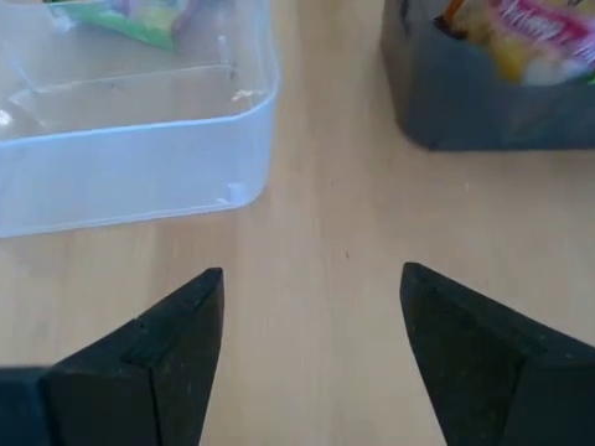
How far is pixel <260, 244> from where the picture was taken?
8.7 inches
How far would I have to move to get from pixel <254, 196> to pixel <108, 258> in a straight line?
3.5 inches
What's the range from the camera to pixel <9, 149>?
6.2 inches
how far away is pixel <460, 176> from the camera in this shot
9.8 inches
camera distance: pixel <435, 369> less than pixel <108, 258>? Return a boolean.
true
What is the distance between the camera and pixel <254, 196>?
9.1 inches
